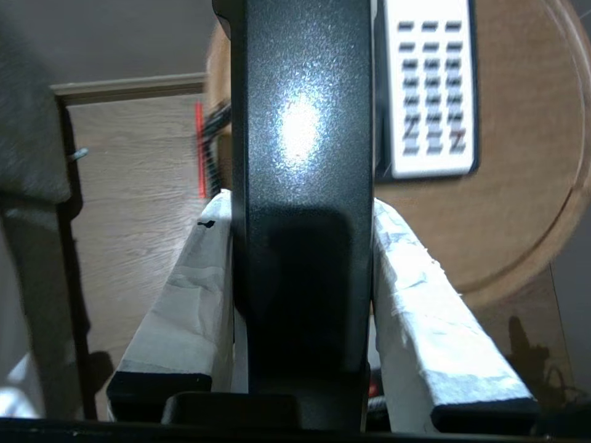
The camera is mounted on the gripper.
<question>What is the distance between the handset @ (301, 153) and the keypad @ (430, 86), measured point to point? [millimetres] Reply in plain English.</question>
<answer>From the handset @ (301, 153) to the keypad @ (430, 86) it is 311 mm.</answer>
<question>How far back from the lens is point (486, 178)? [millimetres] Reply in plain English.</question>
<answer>Point (486, 178) appears at a camera distance of 428 mm.</answer>
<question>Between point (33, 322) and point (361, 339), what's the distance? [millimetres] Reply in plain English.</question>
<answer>The distance of point (33, 322) from point (361, 339) is about 627 mm.</answer>
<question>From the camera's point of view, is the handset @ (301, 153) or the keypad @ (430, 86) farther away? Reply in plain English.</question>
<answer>Of the keypad @ (430, 86) and the handset @ (301, 153), the one with the larger depth is the keypad.</answer>
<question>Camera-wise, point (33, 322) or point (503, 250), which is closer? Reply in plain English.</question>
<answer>Looking at point (33, 322) and point (503, 250), what sits nearer the lens is point (503, 250).</answer>
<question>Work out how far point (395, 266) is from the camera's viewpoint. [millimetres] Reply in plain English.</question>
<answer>The z-distance from the camera to point (395, 266) is 107 mm.</answer>
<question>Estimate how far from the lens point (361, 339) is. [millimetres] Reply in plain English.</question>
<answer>The camera's distance to point (361, 339) comes out to 116 mm.</answer>
